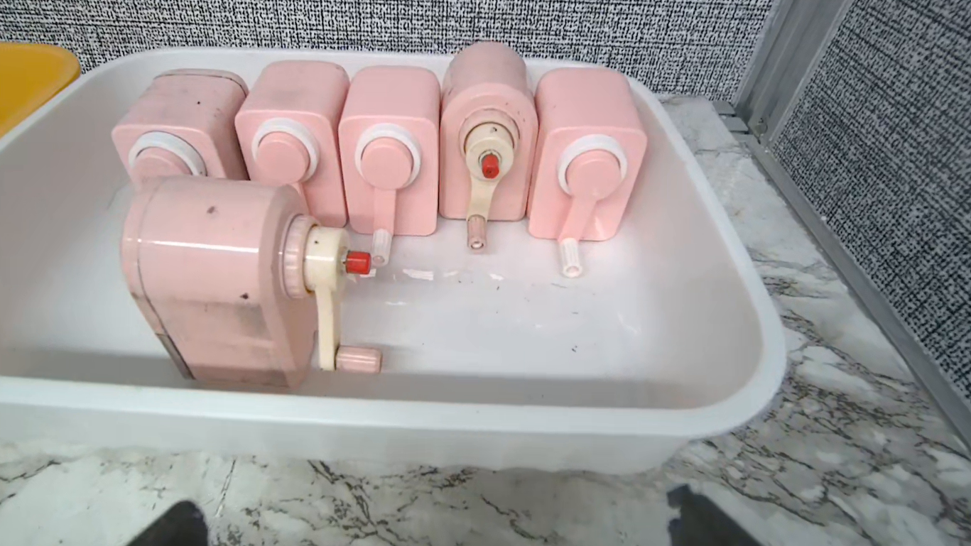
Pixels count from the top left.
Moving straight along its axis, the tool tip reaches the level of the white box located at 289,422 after 4.8 cm.
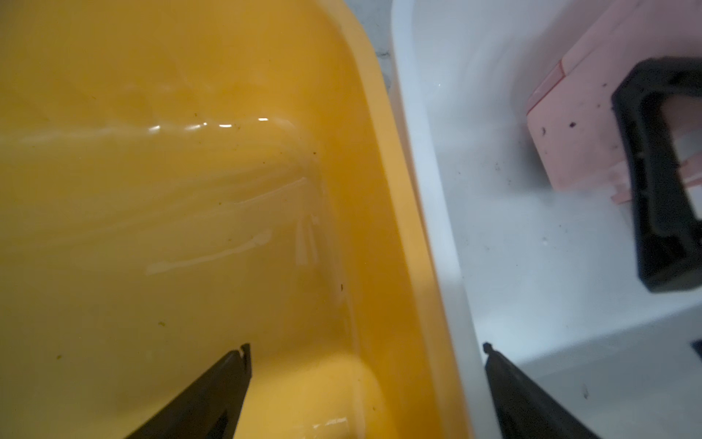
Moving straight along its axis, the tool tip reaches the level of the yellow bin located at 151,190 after 5.3 cm.
